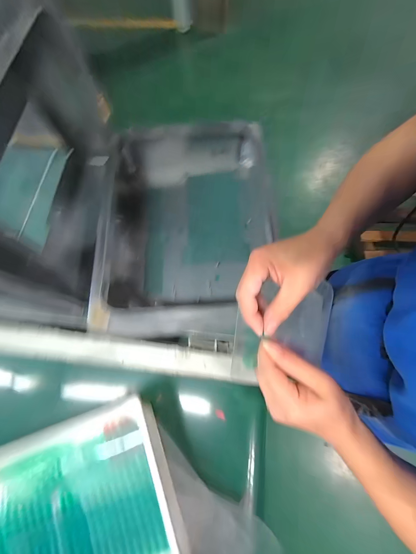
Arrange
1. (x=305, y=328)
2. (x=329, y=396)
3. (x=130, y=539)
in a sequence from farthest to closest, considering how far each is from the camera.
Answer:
(x=130, y=539), (x=305, y=328), (x=329, y=396)

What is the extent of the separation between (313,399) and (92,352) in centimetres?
42.7

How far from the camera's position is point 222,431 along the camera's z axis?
0.428 m

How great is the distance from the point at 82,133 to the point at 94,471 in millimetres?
756

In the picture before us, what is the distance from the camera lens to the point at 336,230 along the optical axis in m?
0.202

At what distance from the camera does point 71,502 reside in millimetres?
368

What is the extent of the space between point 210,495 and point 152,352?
0.815 feet

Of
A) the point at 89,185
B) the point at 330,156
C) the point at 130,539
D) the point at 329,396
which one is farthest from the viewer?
the point at 330,156

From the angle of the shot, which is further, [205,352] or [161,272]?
[161,272]

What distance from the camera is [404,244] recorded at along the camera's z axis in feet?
1.314

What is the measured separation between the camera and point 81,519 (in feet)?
1.193

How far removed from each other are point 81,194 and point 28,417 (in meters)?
0.693

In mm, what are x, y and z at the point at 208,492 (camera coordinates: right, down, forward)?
(0, 353, 358)

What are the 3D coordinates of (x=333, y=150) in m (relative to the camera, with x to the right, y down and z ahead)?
(0.857, -0.864, 1.500)

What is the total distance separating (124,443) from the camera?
0.381 m

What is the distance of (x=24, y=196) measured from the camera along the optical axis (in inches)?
21.80

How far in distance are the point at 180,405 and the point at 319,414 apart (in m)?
0.329

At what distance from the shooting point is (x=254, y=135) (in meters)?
0.531

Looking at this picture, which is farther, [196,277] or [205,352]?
[196,277]

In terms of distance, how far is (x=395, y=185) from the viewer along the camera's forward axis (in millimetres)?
237

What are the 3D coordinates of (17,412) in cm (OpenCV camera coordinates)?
(-58.1, 41.4, 66.7)

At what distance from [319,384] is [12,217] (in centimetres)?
72.8

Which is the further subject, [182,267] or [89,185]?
[89,185]
